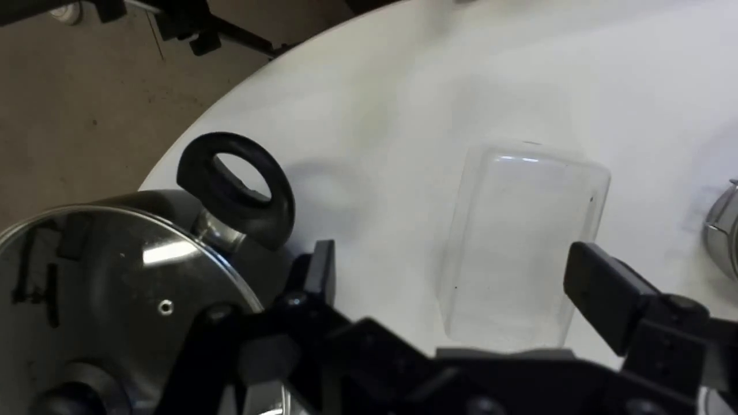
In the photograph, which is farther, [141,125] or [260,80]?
[141,125]

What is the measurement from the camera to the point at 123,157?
129.5cm

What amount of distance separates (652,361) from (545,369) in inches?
0.83

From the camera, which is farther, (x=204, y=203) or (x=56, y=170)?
(x=56, y=170)

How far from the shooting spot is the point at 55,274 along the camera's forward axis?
13.68 inches

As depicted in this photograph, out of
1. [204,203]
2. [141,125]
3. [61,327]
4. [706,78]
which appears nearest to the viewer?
[204,203]

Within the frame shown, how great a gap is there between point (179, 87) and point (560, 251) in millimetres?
1198

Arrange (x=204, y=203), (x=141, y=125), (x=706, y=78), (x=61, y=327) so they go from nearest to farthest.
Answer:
(x=204, y=203)
(x=706, y=78)
(x=61, y=327)
(x=141, y=125)

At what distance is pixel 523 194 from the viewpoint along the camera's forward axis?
0.33 m

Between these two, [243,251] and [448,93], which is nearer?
[243,251]

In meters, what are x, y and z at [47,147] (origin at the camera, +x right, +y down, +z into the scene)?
(-1.021, -0.196, 1.338)

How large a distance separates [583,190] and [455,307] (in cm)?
13.7

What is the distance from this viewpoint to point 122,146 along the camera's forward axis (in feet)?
4.23

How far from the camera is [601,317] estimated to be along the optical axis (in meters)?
0.14

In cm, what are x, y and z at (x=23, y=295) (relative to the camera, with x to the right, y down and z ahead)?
(-28.2, 7.0, 34.5)

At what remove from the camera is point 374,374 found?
84 millimetres

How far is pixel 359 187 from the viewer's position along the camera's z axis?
354 millimetres

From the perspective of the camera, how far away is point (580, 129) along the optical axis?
31.6 cm

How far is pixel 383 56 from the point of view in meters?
0.33

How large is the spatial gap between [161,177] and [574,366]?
38.7cm

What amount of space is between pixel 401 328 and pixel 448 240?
0.291 feet

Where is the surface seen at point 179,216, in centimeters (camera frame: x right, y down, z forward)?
(-13.7, 0.5, 30.4)

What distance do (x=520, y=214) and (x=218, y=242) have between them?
22.8 cm
